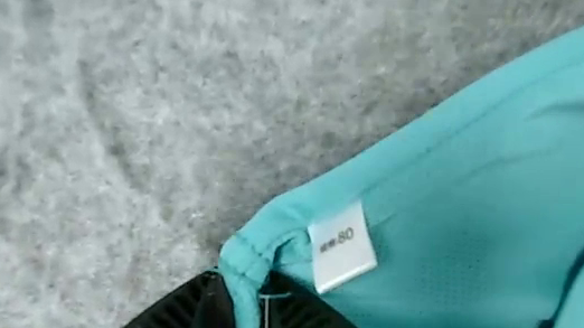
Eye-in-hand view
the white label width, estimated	1.3 centimetres
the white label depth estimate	11.1 centimetres
